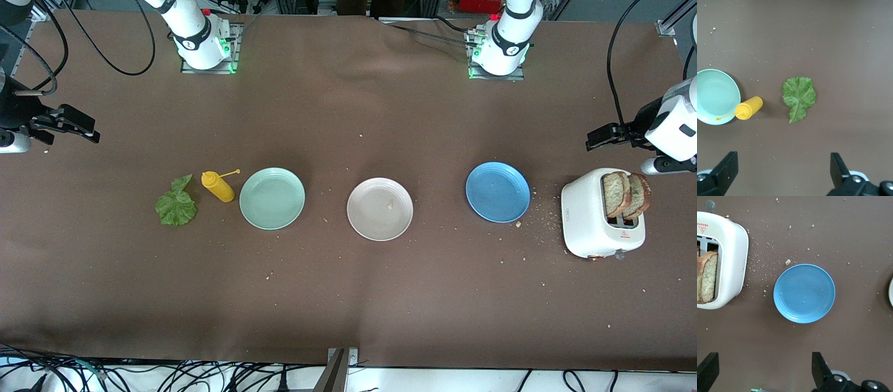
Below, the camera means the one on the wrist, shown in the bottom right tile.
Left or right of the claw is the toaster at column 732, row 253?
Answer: left
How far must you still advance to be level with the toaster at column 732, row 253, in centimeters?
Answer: roughly 20.8 centimeters
